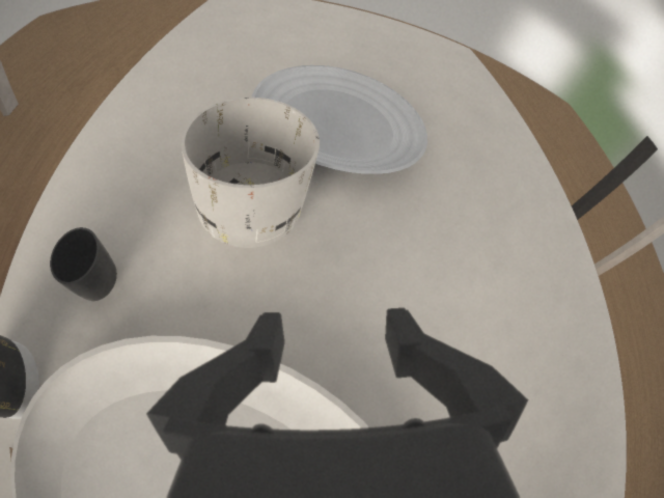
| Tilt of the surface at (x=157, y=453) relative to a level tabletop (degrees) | 0 |
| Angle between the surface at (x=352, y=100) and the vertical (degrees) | 89 |
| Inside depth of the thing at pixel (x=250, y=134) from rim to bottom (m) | 0.062 |
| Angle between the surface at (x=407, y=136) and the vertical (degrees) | 64 |
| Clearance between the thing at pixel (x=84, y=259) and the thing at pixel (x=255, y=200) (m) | 0.067 |
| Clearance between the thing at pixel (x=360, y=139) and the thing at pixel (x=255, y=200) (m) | 0.006 |
